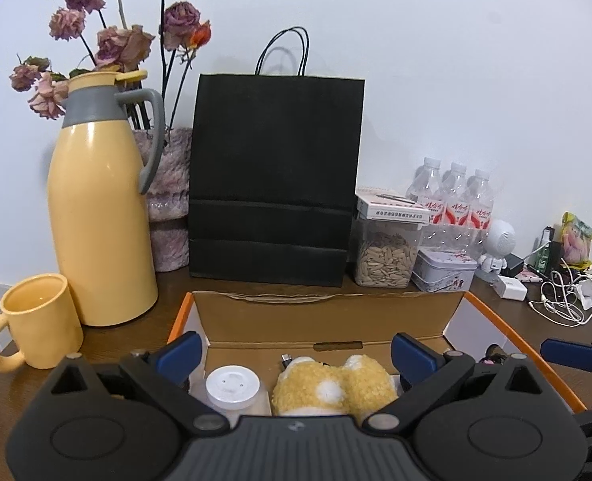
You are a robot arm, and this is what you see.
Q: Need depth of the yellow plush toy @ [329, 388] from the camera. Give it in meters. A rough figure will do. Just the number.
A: 0.20
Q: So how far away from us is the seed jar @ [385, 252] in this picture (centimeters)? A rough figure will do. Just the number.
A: 43
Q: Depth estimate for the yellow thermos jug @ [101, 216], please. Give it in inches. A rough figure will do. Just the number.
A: 11
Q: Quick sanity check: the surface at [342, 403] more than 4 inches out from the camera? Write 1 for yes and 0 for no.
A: 1
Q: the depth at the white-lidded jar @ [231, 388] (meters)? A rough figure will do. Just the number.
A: 0.20
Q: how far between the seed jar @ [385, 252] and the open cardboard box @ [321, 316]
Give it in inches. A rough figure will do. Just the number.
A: 7
